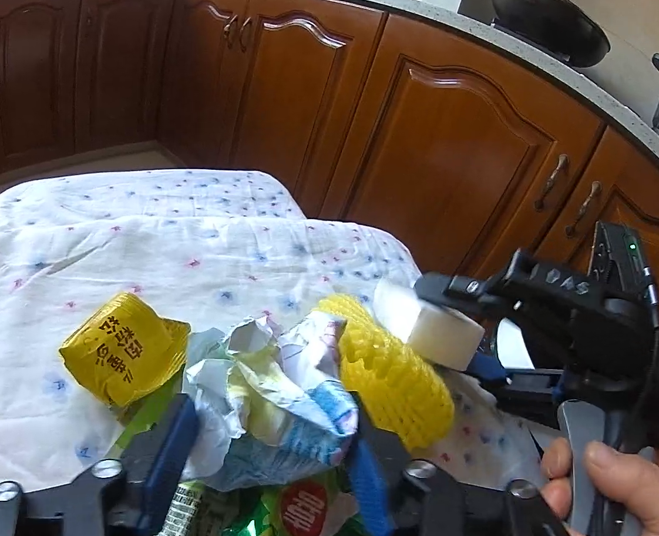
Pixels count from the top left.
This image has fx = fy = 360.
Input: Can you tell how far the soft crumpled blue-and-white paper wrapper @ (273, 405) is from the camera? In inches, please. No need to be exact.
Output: Around 4 in
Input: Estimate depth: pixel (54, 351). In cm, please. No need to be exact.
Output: Around 15 cm
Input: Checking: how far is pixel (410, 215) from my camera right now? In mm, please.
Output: Around 715 mm
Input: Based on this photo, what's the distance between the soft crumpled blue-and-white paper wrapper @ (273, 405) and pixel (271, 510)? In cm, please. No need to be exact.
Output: Around 5 cm
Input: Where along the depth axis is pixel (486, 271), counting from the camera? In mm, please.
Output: Around 634 mm
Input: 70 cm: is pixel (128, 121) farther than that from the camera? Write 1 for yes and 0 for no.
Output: 1
